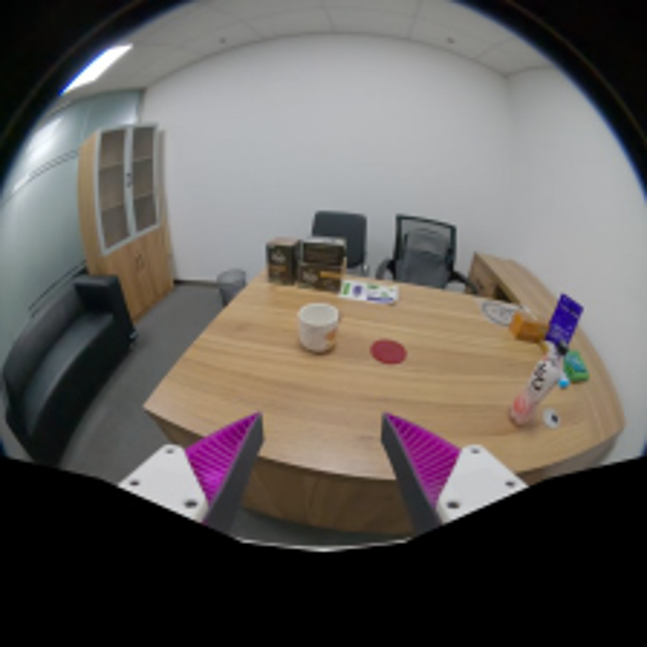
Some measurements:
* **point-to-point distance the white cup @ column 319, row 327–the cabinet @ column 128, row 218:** 2.2 metres
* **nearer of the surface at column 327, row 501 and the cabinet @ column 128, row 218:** the surface at column 327, row 501
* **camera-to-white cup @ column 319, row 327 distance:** 0.5 metres
